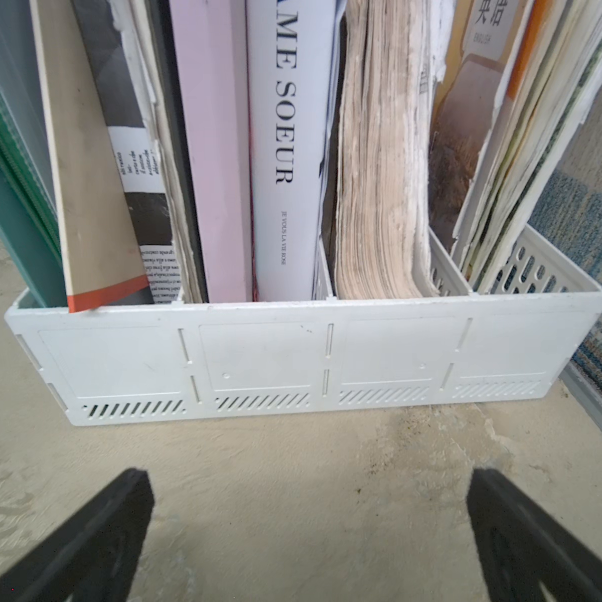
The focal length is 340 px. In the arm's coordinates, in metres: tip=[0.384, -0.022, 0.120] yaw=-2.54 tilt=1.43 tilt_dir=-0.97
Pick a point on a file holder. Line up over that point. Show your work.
File holder: at (267, 358)
Going straight down, the gripper lands: below the picture
Offset right in the picture ≈ -0.024 m
Offset up in the picture ≈ 0.094 m
Picture right, in the arm's axes = (cos(yaw), sin(yaw)) = (cos(-2.54), sin(-2.54)) = (-0.824, -0.566)
Picture up, in the arm's axes = (-sin(yaw), cos(yaw)) = (0.566, -0.824)
Move = offset right × picture right + offset up × picture up = -0.024 × (-0.824, -0.566) + 0.094 × (0.566, -0.824) = (0.073, -0.064) m
New position = tip + move = (0.384, -0.022) + (0.073, -0.064) = (0.457, -0.086) m
Distance to move = √(0.073² + (-0.064)²) = 0.097 m
Already lined up (within 0.02 m)? 0.097 ≥ 0.02, so no
